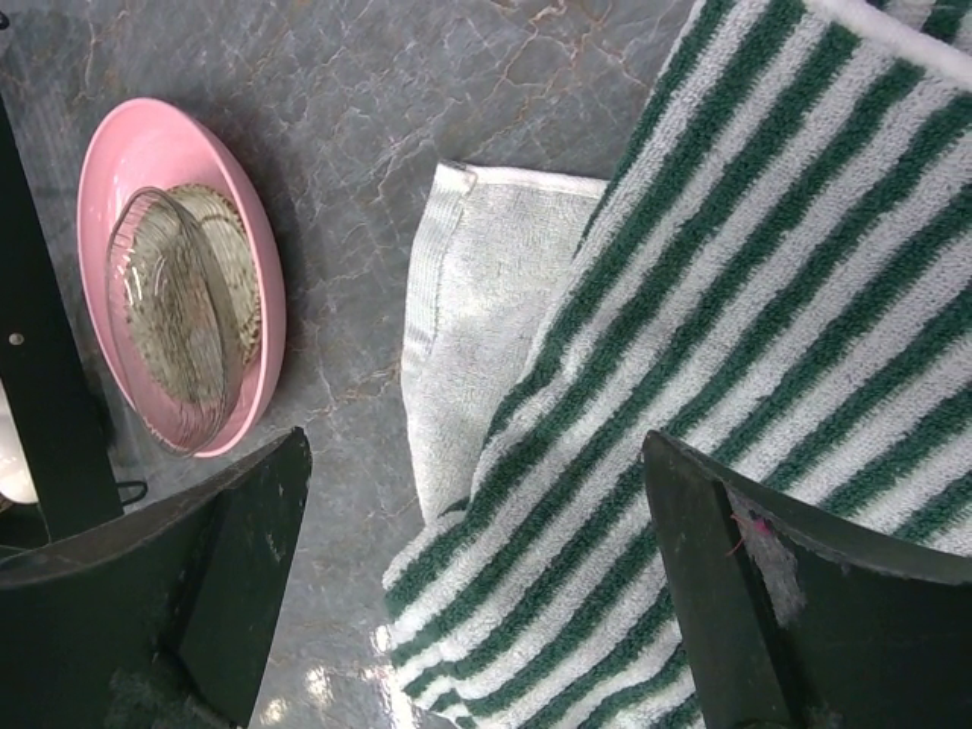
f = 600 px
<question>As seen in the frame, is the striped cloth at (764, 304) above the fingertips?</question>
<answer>Yes.</answer>
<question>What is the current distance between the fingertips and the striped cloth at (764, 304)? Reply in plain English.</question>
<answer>9.1 cm.</answer>
